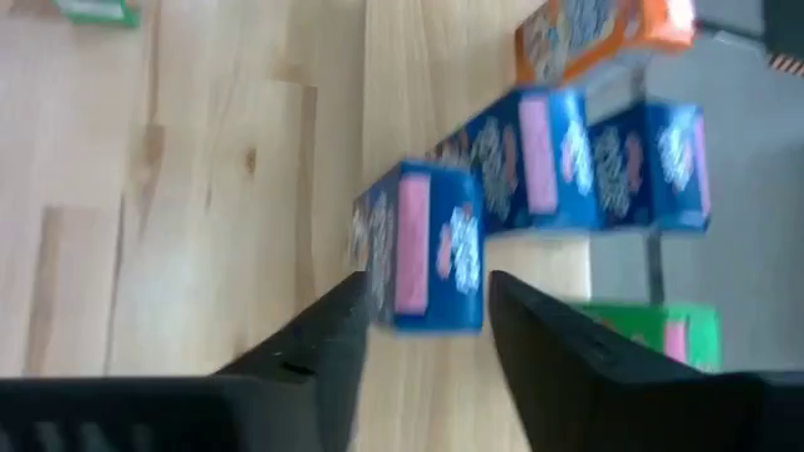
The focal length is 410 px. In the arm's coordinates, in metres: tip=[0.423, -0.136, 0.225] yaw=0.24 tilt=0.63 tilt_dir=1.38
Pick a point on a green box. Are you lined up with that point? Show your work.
Green box: at (653, 333)
Going straight down, the gripper lands at: (380, 299)
Error right in the picture ~ 0.150 m
Error up in the picture ~ -0.015 m
Picture right, in the arm's axes = (cos(yaw), sin(yaw)) = (cos(0.24), sin(0.24)) = (0.971, 0.238)
Picture up, in the arm's axes = (-sin(yaw), cos(yaw)) = (-0.238, 0.971)
Move = error right * picture right + error up * picture up = 0.150 * (0.971, 0.238) + (-0.015) * (-0.238, 0.971) = (0.149, 0.021) m
New position = tip + move = (0.423, -0.136) + (0.149, 0.021) = (0.572, -0.115) m
Distance to move = sqrt(0.149**2 + 0.021**2) = 0.150 m
Lined up (within 0.02 m)? 0.150 >= 0.02, so no
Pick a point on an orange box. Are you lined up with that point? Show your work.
Orange box: at (603, 30)
Going straight down, the gripper lands at: (380, 299)
Error right in the picture ~ 0.148 m
Error up in the picture ~ 0.172 m
Picture right, in the arm's axes = (cos(yaw), sin(yaw)) = (cos(0.24), sin(0.24)) = (0.971, 0.238)
Picture up, in the arm's axes = (-sin(yaw), cos(yaw)) = (-0.238, 0.971)
Move = error right * picture right + error up * picture up = 0.148 * (0.971, 0.238) + 0.172 * (-0.238, 0.971) = (0.103, 0.202) m
New position = tip + move = (0.423, -0.136) + (0.103, 0.202) = (0.526, 0.066) m
Distance to move = sqrt(0.103**2 + 0.202**2) = 0.227 m
Lined up (within 0.02 m)? 0.227 >= 0.02, so no
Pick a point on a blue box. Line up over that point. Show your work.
Blue box: at (421, 245)
Going straight down, the gripper lands at: (380, 299)
Error right in the picture ~ 0.014 m
Error up in the picture ~ 0.022 m
Picture right, in the arm's axes = (cos(yaw), sin(yaw)) = (cos(0.24), sin(0.24)) = (0.971, 0.238)
Picture up, in the arm's axes = (-sin(yaw), cos(yaw)) = (-0.238, 0.971)
Move = error right * picture right + error up * picture up = 0.014 * (0.971, 0.238) + 0.022 * (-0.238, 0.971) = (0.008, 0.025) m
New position = tip + move = (0.423, -0.136) + (0.008, 0.025) = (0.431, -0.111) m
Distance to move = sqrt(0.008**2 + 0.025**2) = 0.026 m
Lined up before the move (within 0.02 m)? 0.026 >= 0.02, so no
